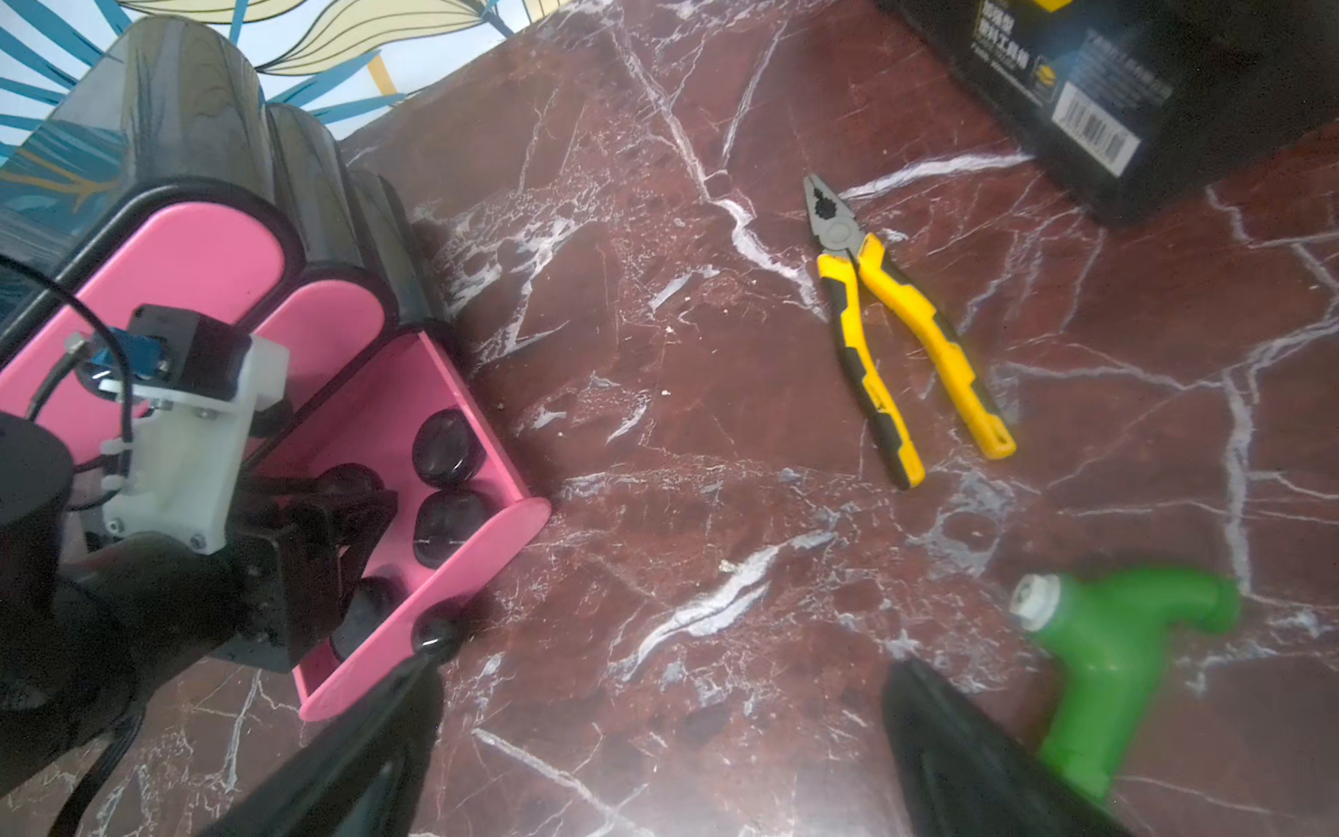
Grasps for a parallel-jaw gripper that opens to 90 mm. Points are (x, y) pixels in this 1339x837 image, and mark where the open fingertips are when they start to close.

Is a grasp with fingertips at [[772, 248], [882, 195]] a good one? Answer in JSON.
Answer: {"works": false, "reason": "off_balance"}

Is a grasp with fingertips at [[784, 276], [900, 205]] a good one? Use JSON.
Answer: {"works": false, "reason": "off_balance"}

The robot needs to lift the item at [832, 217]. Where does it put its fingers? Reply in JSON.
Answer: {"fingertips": [[812, 339], [935, 285]]}

